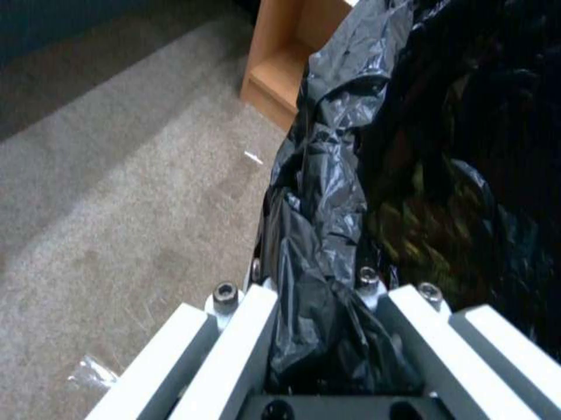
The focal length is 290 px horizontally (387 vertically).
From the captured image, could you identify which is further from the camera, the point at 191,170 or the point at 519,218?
the point at 191,170

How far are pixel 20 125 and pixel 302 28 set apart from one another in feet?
2.38

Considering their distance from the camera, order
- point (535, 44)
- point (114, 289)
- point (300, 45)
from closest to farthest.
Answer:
point (535, 44) → point (114, 289) → point (300, 45)

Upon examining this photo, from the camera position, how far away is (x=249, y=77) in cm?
71.2

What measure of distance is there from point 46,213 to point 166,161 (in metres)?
0.20

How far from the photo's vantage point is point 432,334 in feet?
0.24

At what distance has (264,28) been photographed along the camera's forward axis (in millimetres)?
661

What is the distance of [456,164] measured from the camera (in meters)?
0.21

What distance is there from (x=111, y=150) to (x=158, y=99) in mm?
157

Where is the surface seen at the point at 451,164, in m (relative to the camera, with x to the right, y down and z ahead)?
(0.130, -0.025, 0.212)

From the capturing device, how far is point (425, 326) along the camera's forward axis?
0.07 m

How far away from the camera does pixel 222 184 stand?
0.59m

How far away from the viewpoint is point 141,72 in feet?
2.17

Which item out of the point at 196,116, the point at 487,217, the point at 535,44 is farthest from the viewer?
the point at 196,116

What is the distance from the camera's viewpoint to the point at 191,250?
1.604ft

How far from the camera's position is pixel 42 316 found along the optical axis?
0.37 meters

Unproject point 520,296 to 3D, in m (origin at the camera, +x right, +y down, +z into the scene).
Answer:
(0.176, 0.048, 0.203)

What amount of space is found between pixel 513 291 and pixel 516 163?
7.0 cm

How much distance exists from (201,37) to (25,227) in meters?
0.59

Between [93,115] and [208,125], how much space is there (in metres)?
0.23

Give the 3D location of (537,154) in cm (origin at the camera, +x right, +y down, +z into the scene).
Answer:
(17.2, -2.7, 18.6)

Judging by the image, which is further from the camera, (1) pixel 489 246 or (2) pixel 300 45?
(2) pixel 300 45

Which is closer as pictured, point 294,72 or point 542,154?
point 542,154
